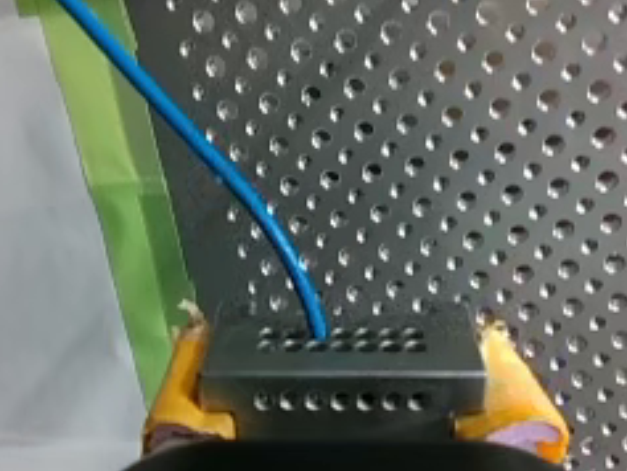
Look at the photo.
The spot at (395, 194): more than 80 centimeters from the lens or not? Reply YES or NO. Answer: NO
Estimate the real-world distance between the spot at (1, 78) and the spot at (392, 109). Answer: Around 18.6 centimeters
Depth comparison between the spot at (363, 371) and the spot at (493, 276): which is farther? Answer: The spot at (493, 276)
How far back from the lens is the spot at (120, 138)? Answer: Around 38.0 centimeters
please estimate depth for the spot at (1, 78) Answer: Around 38.2 centimeters
